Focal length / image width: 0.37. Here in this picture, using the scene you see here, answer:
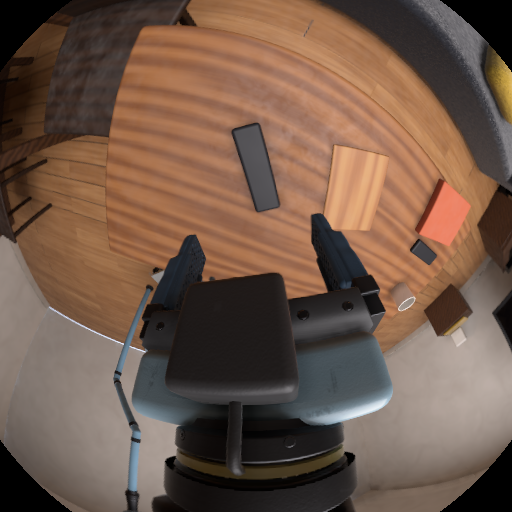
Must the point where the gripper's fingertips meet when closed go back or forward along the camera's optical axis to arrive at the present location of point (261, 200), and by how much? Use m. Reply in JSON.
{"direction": "forward", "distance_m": 0.254}

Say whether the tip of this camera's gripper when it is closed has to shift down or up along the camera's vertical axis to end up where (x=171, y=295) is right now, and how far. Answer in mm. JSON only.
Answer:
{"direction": "down", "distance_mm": 39}

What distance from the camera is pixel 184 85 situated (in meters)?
0.253

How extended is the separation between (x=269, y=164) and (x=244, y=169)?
53 mm

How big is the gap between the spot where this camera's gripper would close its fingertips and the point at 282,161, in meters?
0.290

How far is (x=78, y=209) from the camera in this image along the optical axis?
87.0cm

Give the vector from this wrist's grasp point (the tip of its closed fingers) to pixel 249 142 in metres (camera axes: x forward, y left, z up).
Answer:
(0.172, 0.012, 0.209)

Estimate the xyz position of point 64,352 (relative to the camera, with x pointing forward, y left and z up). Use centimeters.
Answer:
(154.1, 290.7, -146.5)

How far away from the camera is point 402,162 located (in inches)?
13.66

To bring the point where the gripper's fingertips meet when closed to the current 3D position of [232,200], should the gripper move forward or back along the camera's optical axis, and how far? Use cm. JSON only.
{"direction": "forward", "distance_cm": 27.0}

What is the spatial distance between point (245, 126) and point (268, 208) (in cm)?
19.0

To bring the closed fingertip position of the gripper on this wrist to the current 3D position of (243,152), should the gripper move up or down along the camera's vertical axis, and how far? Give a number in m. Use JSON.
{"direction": "up", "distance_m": 0.192}

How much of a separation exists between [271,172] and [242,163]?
6.4cm

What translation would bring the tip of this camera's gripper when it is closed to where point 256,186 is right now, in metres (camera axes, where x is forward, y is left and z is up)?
(0.233, -0.002, 0.134)

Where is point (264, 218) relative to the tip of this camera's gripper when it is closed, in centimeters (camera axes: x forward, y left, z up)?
(30.2, -2.2, 7.7)

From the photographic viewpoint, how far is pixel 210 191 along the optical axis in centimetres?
41.2

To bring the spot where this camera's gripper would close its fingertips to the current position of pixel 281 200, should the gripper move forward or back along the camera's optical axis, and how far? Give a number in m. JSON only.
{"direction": "forward", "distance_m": 0.273}

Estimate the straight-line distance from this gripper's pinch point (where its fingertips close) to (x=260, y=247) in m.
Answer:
0.358

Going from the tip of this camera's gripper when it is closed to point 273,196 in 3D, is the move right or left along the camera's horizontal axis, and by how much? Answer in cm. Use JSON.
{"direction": "right", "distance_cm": 4.0}

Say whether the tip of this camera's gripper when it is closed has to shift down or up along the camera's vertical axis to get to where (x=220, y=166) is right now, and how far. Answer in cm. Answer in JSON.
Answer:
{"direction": "up", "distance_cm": 17.8}
